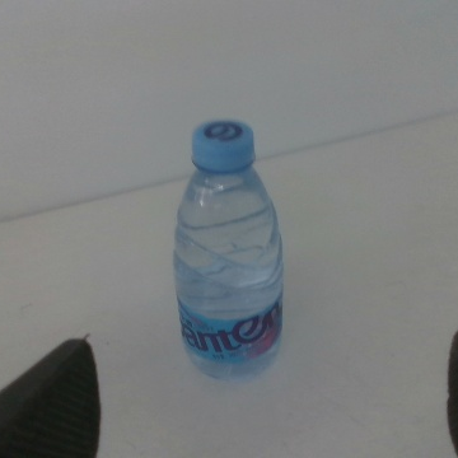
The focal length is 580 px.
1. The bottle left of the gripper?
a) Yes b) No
a
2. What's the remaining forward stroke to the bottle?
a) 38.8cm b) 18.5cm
b
